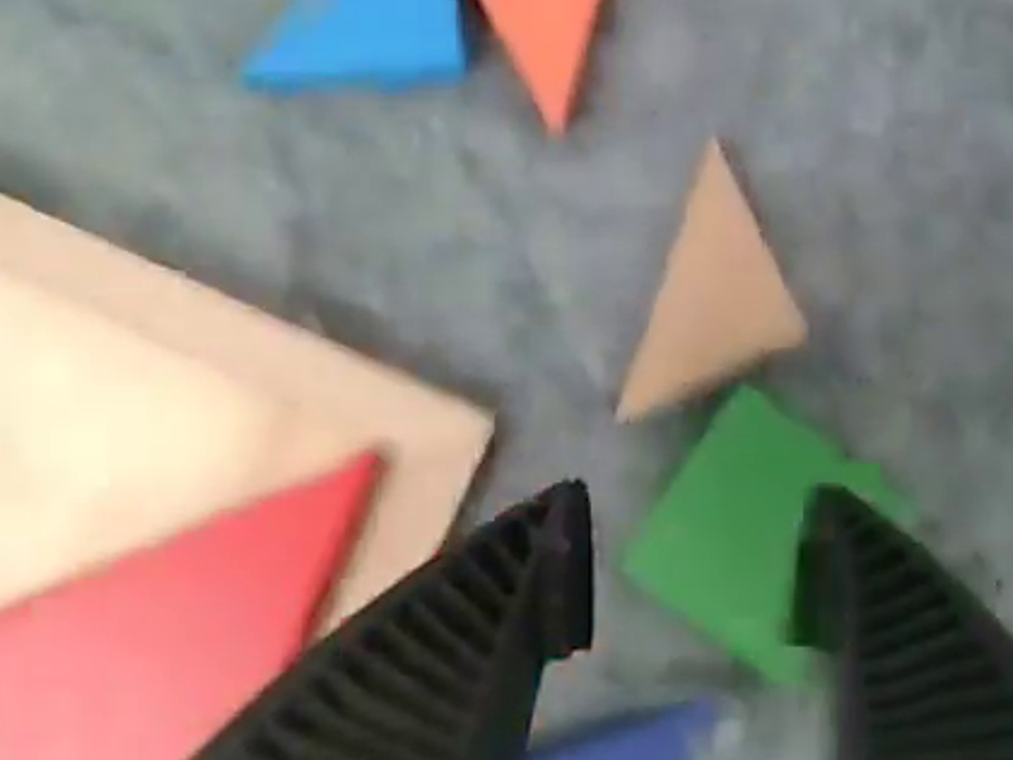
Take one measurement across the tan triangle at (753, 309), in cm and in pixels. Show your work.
Real size ~ 2.6 cm
Endpoints: (661, 278), (807, 327)
Size in the image = sqrt((807 - 661)**2 + (327 - 278)**2) = 154 px
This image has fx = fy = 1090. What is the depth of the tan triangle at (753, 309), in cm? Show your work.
Distance from the camera = focal length * real size / size in the image = 1090 * 2.6 / 154 = 18.4 cm
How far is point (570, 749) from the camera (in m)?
0.182
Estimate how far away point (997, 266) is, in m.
0.197
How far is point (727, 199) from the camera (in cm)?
18.6
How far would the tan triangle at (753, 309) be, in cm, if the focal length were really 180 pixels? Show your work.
Distance from the camera = focal length * real size / size in the image = 180 * 2.6 / 154 = 3.0 cm
